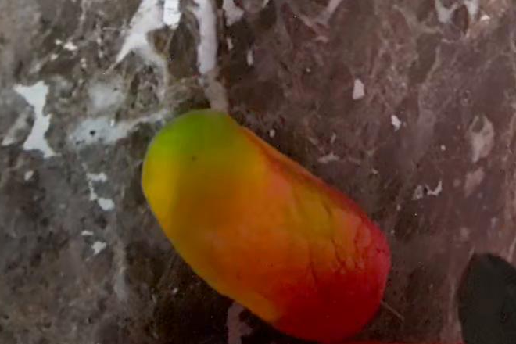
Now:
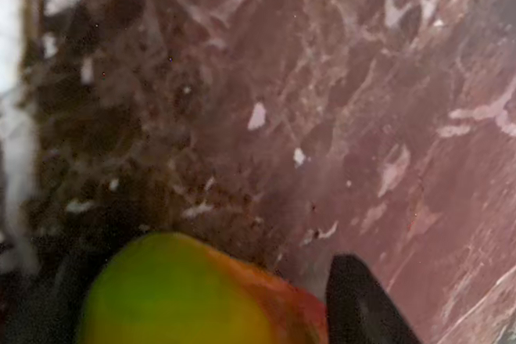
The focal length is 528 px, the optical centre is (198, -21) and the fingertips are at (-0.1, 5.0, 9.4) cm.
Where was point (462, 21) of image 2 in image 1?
[505, 15]
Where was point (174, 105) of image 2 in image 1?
[301, 79]
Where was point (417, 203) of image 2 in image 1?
[514, 172]
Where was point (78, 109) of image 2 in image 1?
[247, 81]
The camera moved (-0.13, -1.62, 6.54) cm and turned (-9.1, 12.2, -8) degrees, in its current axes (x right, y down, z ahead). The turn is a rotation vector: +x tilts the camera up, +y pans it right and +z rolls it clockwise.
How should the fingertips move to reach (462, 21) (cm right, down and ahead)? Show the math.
In image 1: (505, 15)
Lens distortion: small
Without the rotation = (505, 15) rotated by (9.1, -12.2, 8) degrees = (367, -37)
Disparity in x = 367 - 462 = -95 px
Pixels from centre = 367 - 198 = 169 px
Depth = (focal length * move right - pixels from centre * move ahead) / disparity = (528 * (-0.13) - 169 * 6.54) / (-95) = (-68.64 - 1105.26) / (-95) = -1173.9 / (-95) = 12.4 cm
Right of the camera = (x - centre x) * depth / focal length = (462 - 198) * 12.4 / 528 = 6.2 cm
Down from the camera = (y - centre y) * depth / focal length = (21 - (-21)) * 12.4 / 528 = 1.0 cm
From the fingertips = (right, down, depth) - fingertips = (6.2, 1.0, 12.4) - (-0.1, 5.0, 9.4) = (6.3, -4.0, 3.0) cm
Would closing now pinch that exact spot? no
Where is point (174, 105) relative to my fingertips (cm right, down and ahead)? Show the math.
In image 1: (301, 79)
Lens distortion: small
Without the rotation = (301, 79) rotated by (9.1, -12.2, 8) degrees = (178, -2)
Disparity in y = -2 - 105 = -107 px
Pixels from centre = -2 - (-21) = 19 px
Depth = (focal length * move down - pixels from centre * move ahead) / disparity = (528 * (-1.62) - 19 * 6.54) / (-107) = (-855.36 - 124.26) / (-107) = -979.62 / (-107) = 9.2 cm
Right of the camera: about -0.4 cm
Down from the camera: about 2.0 cm
From the fingertips = (right, down, depth) - fingertips = (-0.4, 2.0, 9.2) - (-0.1, 5.0, 9.4) = (-0.3, -3.0, -0.2) cm
Would closing now pinch that exact spot? no
